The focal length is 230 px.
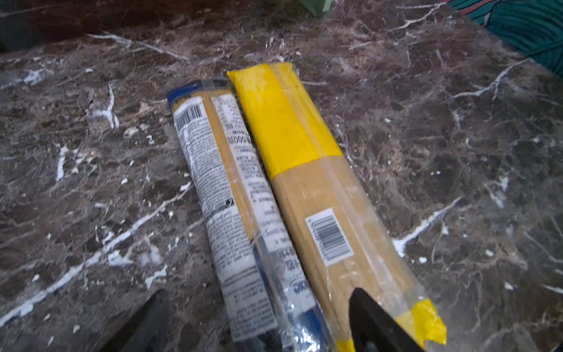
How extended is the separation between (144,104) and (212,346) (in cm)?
24.7

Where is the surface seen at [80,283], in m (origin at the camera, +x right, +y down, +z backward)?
(-0.161, 0.081, -0.170)

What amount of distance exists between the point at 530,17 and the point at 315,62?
42.9cm

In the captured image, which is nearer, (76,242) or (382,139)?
(76,242)

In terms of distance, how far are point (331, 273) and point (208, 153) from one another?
140mm

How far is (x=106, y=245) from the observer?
186 millimetres

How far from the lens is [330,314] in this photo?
174 mm

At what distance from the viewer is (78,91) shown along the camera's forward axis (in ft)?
0.837

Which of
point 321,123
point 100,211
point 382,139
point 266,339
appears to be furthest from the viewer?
point 382,139

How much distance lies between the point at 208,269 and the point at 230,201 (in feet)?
0.190

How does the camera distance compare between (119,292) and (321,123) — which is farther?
(321,123)

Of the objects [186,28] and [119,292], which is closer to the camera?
[119,292]

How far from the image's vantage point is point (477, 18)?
1.701 feet

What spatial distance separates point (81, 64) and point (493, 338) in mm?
509

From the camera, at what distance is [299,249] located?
0.198 m

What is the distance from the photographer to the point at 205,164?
7.97 inches

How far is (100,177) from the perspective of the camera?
0.212 m

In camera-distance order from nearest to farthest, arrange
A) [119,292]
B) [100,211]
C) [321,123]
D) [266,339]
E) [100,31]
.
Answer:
[266,339] < [119,292] < [100,211] < [321,123] < [100,31]

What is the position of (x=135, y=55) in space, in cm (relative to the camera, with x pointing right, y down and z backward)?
(-20.5, -15.7, -29.8)

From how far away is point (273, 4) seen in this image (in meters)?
0.406

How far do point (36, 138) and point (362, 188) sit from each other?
0.342 metres

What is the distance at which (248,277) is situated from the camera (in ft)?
0.532

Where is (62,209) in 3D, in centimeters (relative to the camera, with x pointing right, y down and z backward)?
(-20.1, 2.9, -19.2)
